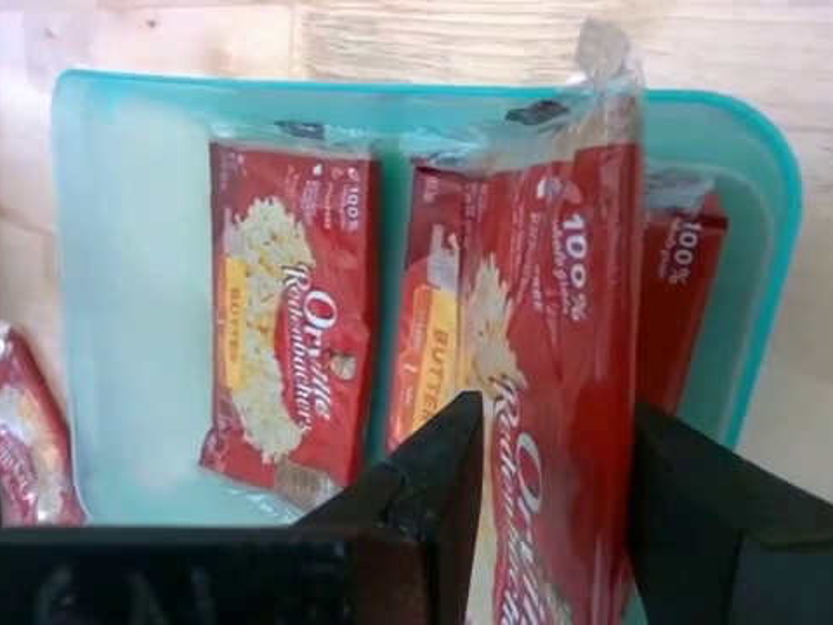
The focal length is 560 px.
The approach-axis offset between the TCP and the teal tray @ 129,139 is 223 mm.
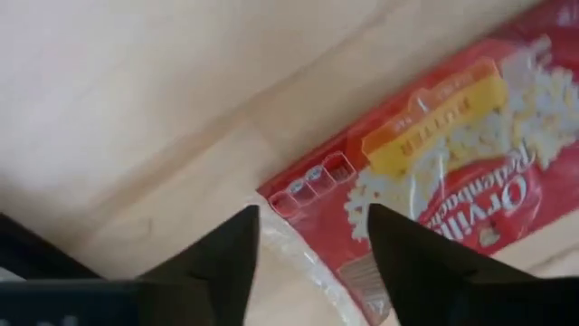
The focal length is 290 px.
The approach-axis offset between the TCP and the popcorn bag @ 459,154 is 28 mm.
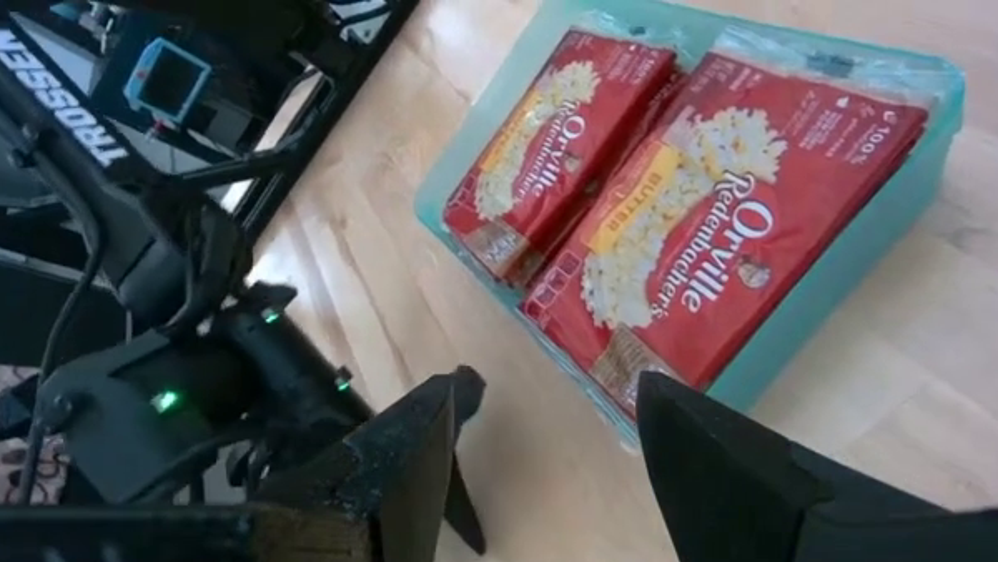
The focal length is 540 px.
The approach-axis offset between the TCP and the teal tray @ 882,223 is 119 mm.
